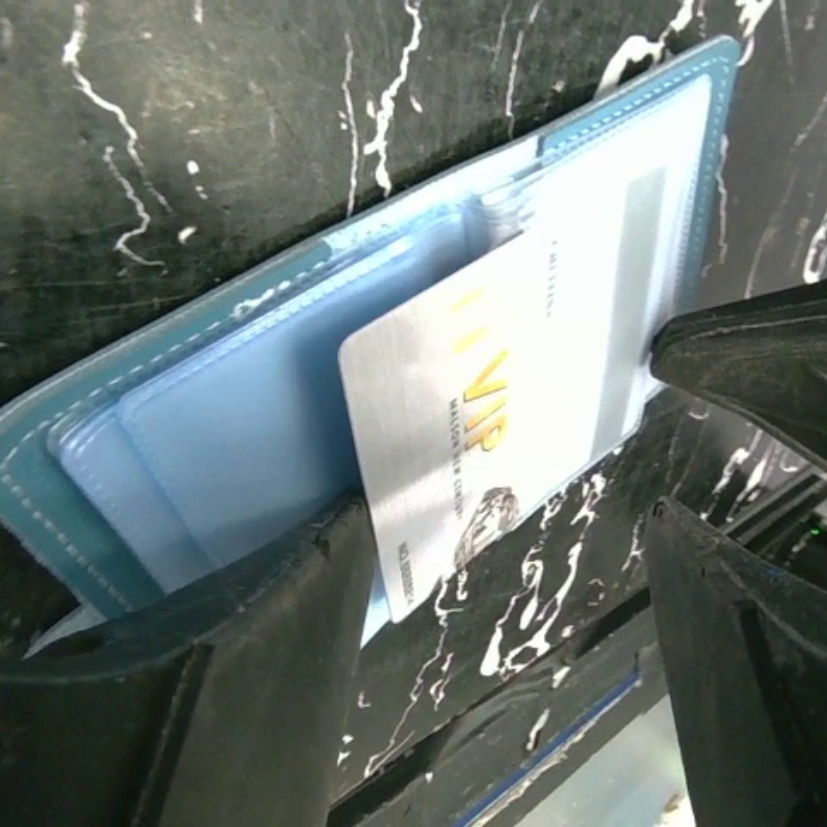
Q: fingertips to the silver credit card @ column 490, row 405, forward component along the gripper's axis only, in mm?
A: 17 mm
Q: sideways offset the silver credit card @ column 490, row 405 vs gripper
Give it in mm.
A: Left: 3 mm
